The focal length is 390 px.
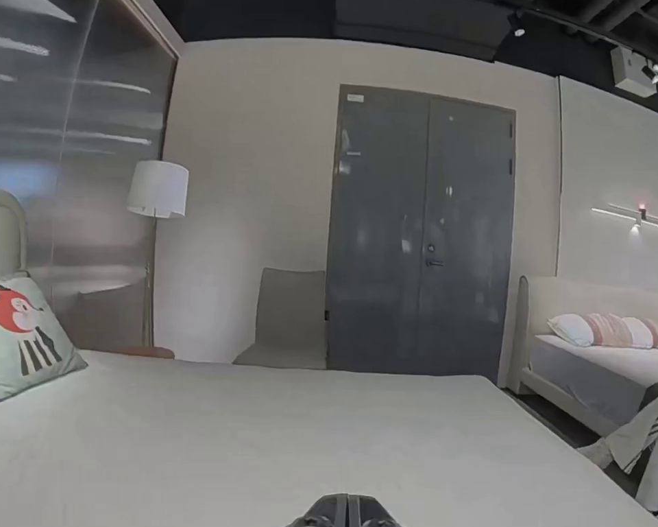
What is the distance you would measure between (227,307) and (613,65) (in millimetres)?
4287

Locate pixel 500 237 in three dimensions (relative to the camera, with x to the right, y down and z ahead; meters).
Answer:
(1.360, -0.245, 2.937)

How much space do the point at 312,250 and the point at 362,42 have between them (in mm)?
1800

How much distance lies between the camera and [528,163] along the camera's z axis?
115.88 inches

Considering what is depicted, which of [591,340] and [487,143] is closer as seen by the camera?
[591,340]

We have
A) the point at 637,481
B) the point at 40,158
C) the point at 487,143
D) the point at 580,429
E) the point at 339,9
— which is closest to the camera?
the point at 637,481

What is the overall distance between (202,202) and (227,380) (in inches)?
81.41

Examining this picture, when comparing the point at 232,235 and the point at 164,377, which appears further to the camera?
the point at 232,235

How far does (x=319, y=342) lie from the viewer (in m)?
2.099

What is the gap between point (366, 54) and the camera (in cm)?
296.4

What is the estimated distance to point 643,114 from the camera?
292.3cm

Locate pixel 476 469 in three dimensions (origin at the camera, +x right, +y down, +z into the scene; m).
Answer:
(0.285, 0.392, 0.641)

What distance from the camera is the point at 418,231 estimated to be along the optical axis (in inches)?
115.75

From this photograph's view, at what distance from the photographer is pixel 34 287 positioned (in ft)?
3.763

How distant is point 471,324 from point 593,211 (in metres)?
1.537

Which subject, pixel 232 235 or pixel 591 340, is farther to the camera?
pixel 232 235

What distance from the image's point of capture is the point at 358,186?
115.93 inches

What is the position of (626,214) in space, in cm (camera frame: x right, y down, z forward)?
(269.0, -56.6, 288.5)

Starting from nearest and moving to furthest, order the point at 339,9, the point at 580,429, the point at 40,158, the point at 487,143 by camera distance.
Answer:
the point at 40,158 < the point at 580,429 < the point at 339,9 < the point at 487,143

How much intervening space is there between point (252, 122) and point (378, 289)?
164.0 cm

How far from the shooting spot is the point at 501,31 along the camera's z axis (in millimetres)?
2499

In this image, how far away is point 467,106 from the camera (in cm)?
295.4

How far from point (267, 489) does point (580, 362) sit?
2.166 m
